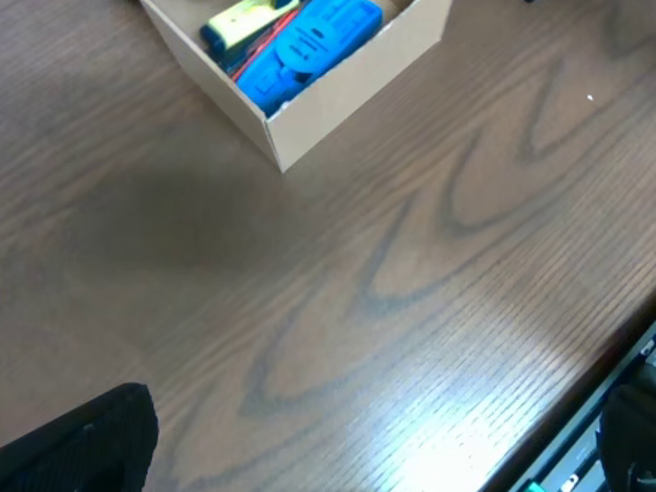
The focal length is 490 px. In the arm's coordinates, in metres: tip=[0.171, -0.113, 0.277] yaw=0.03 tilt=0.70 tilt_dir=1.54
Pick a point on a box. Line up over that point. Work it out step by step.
Box: at (182, 0)
Going straight down, the gripper lands at: (351, 373)
Error right in the image ≈ -0.135 m
Error up in the image ≈ 0.275 m
Image right, in the arm's axes = (cos(yaw), sin(yaw)) = (cos(0.03), sin(0.03)) = (1.000, 0.030)
Image up, in the arm's axes = (-sin(yaw), cos(yaw)) = (-0.030, 1.000)
Move = error right · image right + error up · image up = -0.135 · (1.000, 0.030) + 0.275 · (-0.030, 1.000) = (-0.143, 0.271) m
Goal = tip + move = (0.171, -0.113) + (-0.143, 0.271) = (0.028, 0.158) m
Distance to move = √((-0.143)² + 0.271²) = 0.306 m
Lined up before moving (within 0.02 m)? 0.306 ≥ 0.02, so no
